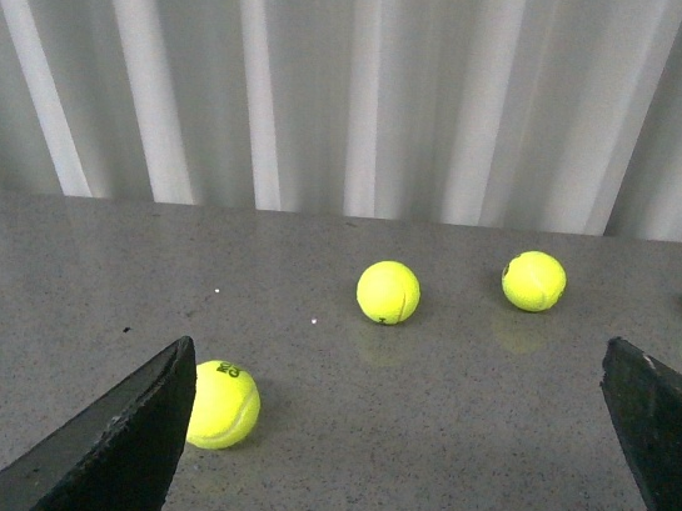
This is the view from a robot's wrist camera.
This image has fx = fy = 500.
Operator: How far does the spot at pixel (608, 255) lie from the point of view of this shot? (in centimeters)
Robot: around 69.1 centimeters
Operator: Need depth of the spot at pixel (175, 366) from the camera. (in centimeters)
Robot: around 9.0 centimeters
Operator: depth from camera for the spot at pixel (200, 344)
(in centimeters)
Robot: around 49.6 centimeters
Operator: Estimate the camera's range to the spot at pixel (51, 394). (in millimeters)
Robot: around 435 millimeters
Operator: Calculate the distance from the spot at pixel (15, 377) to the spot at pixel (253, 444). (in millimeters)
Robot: around 230 millimeters
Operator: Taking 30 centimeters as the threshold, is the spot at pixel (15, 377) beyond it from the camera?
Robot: yes
